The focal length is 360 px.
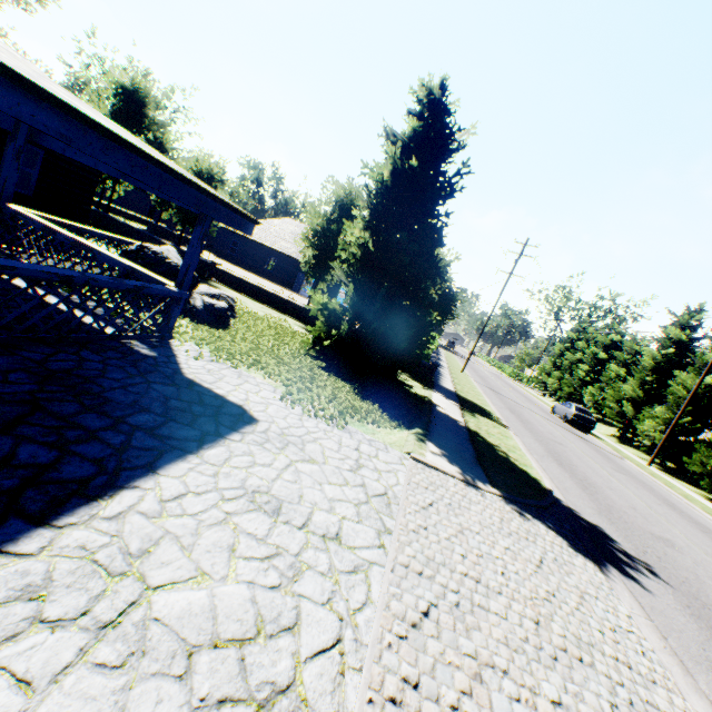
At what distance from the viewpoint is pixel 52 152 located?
40.2ft

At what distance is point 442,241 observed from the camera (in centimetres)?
1180

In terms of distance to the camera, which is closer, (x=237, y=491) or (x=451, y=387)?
(x=237, y=491)

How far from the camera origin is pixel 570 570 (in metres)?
5.17

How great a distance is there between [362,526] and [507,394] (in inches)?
1154

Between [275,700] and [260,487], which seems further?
[260,487]

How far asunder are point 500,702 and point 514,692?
0.71ft

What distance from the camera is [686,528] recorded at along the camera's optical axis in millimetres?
11008

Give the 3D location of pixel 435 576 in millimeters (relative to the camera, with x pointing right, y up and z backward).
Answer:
(851, -2361, -3807)

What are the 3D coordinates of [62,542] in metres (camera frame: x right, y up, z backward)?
(-2.06, -1.31, -2.50)

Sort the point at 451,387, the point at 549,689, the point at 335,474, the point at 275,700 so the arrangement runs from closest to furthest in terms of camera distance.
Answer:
the point at 275,700 < the point at 549,689 < the point at 335,474 < the point at 451,387

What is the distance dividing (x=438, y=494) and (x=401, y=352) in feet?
25.6

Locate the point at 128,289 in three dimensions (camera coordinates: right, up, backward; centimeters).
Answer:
(-370, 108, -579)

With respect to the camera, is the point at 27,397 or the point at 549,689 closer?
the point at 549,689

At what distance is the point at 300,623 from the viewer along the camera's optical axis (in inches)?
105

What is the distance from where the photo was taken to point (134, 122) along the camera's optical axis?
20.2m

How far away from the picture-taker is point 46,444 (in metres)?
3.29

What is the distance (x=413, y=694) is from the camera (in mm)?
2512

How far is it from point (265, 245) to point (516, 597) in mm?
40866

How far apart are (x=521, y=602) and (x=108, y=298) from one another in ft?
23.3

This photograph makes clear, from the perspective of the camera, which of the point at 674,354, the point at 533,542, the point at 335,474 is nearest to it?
the point at 335,474

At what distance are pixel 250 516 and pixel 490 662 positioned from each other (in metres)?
2.45

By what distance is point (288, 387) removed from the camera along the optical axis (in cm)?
774
